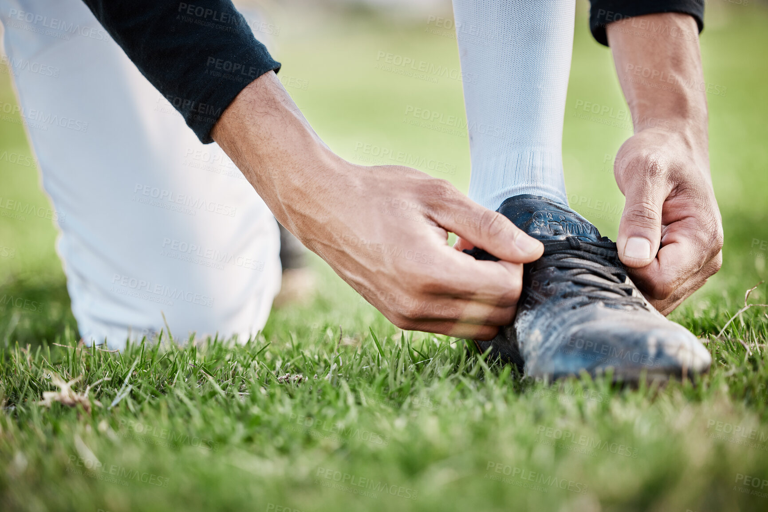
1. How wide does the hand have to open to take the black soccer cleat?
Something like 10.5 centimeters.
